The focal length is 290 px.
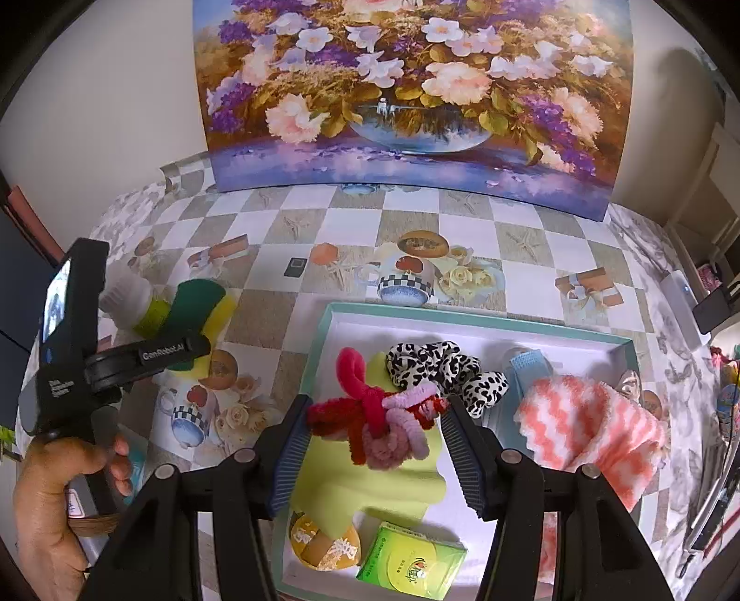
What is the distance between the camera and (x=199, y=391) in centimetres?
22.7

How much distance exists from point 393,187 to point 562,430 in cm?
32.7

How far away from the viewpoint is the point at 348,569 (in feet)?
0.433

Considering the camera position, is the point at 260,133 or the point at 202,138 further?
the point at 202,138

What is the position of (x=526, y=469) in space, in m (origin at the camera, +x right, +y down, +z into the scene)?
(0.045, 0.047, 0.062)

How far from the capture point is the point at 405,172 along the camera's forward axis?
0.339 m

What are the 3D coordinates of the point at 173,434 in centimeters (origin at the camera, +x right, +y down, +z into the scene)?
(-19.0, 12.3, 20.4)

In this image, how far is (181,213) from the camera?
388mm

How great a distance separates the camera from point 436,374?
0.187 m

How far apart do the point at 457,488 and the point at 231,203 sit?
17.36 inches

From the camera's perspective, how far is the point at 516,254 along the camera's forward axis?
279mm

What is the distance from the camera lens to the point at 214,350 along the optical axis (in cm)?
24.8

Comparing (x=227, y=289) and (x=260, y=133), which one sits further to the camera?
(x=260, y=133)

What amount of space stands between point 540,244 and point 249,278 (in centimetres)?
32.9

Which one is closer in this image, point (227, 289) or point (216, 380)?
point (216, 380)

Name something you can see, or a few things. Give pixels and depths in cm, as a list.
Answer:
- green tea packet [411, 560]: 12.4 cm
- flower painting [416, 91]: 26.5 cm
- lime sheet [370, 481]: 14.9 cm
- leopard-print scrunchie [444, 370]: 18.8 cm
- yellow underside [221, 314]: 24.8 cm

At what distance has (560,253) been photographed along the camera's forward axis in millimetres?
276

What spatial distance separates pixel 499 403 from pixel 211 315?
0.254 m
